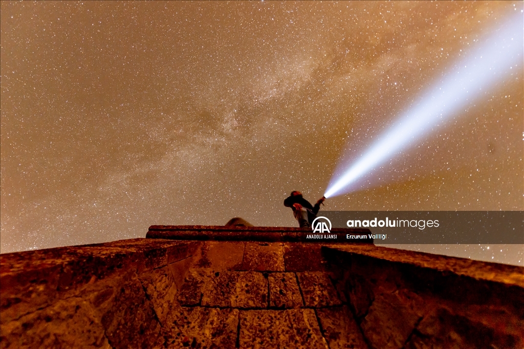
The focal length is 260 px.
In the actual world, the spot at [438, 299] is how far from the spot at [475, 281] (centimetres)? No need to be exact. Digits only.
24
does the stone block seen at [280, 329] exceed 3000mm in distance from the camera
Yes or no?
no
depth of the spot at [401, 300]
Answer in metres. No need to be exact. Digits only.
1.65
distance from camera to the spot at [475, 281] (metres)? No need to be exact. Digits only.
1.37
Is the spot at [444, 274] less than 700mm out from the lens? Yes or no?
no
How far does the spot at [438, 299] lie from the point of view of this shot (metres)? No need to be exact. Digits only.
1.51
